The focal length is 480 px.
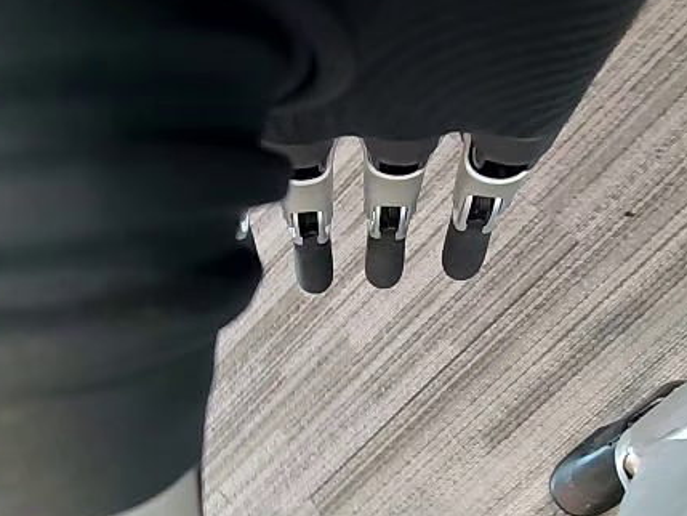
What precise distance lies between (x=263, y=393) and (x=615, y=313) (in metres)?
0.472

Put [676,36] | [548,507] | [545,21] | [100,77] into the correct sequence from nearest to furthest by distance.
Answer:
[100,77] < [545,21] < [548,507] < [676,36]

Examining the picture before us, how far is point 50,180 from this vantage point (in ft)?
0.152

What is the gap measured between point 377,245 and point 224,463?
1.987ft

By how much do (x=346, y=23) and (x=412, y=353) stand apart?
585 mm

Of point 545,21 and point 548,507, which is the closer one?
point 545,21

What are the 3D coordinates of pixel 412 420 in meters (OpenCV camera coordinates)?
(0.090, 0.210, 0.599)

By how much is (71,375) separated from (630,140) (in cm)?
68.5

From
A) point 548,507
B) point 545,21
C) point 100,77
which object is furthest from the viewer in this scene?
point 548,507

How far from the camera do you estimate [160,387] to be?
5.9 cm

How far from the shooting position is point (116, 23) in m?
0.045

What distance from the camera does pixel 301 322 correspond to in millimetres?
687

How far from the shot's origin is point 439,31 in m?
0.072

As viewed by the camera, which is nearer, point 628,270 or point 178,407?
point 178,407

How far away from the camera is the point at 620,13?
0.246 feet

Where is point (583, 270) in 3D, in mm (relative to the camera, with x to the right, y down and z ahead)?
(291, 15, 580)

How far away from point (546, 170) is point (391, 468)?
1.408 feet

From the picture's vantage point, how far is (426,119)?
0.090m

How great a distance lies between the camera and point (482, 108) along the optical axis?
90mm

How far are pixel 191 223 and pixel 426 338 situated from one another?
0.590 metres

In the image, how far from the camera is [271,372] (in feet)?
2.245

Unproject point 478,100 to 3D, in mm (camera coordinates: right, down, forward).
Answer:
(23, -27, 87)
